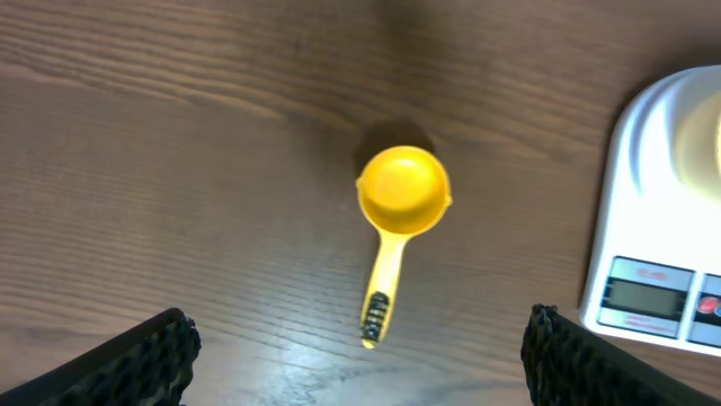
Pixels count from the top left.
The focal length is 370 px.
[INFO] the pale-yellow bowl @ [702, 129] in-plane end effector correction: right 9 inches and up 1 inch
[INFO] the yellow scoop @ [402, 193] left or right of hand: right
[INFO] claw tip to the white scale @ [652, 265] distance: 11 inches
